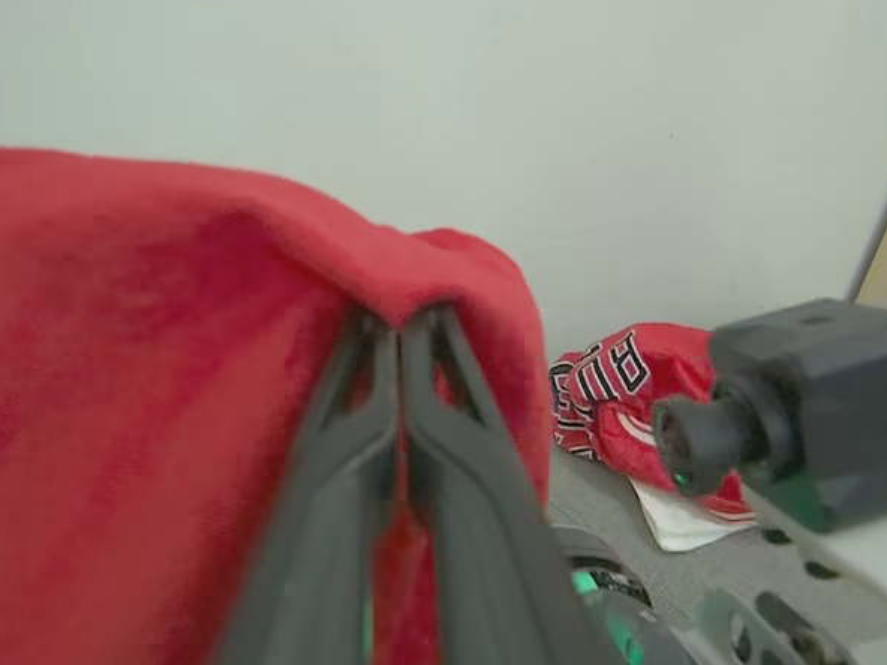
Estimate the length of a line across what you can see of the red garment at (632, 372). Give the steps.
True size ≈ 12.7 cm
Endpoints: (600, 461), (651, 324)
Apparent size = sqrt((651 - 600)^2 + (461 - 324)^2) = 146 px
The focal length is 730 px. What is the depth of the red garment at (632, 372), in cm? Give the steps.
Distance from the camera = focal length * true size / apparent size = 730 * 12.7 / 146 = 63.5 cm
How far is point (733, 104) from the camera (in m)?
1.11
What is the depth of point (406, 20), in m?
0.73
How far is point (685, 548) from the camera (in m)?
0.54
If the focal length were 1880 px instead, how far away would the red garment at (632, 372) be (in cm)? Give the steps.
Distance from the camera = focal length * true size / apparent size = 1880 * 12.7 / 146 = 163.5 cm
